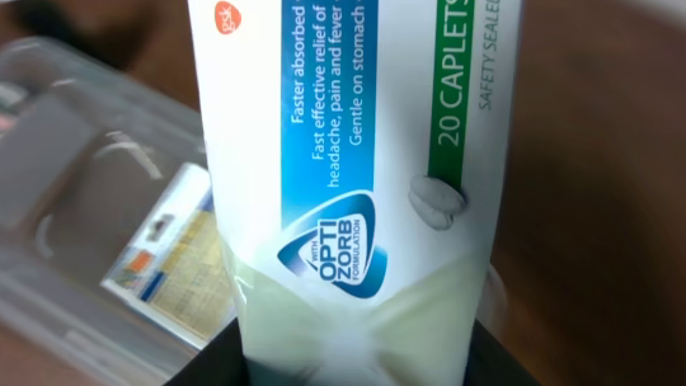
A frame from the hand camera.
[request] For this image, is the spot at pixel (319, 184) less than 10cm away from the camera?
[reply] yes
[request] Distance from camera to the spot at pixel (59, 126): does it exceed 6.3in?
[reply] yes
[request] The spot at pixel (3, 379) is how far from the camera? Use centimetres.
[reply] about 27.7cm
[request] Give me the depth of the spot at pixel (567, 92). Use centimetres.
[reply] about 35.7cm
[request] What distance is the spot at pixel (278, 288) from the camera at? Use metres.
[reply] about 0.067m
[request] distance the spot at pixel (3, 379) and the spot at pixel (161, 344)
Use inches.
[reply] about 4.0in
